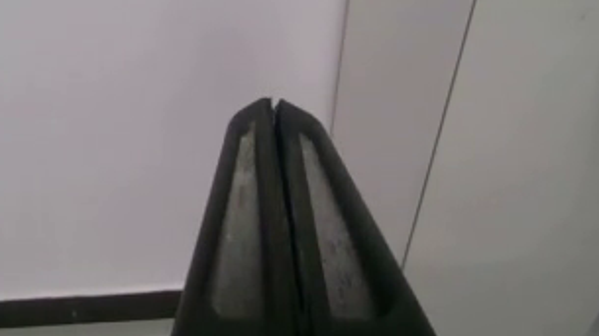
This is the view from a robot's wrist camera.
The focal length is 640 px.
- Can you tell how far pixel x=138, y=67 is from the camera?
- Close to 25.1 inches.
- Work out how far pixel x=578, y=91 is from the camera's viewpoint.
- Maybe 17.7 inches.
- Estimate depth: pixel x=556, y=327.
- It's about 26.6 inches away.
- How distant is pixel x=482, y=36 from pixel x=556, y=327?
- Estimated: 15.4 inches.
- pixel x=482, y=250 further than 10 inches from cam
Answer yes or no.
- yes
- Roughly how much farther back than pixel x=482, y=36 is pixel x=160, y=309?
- Close to 18.8 inches.
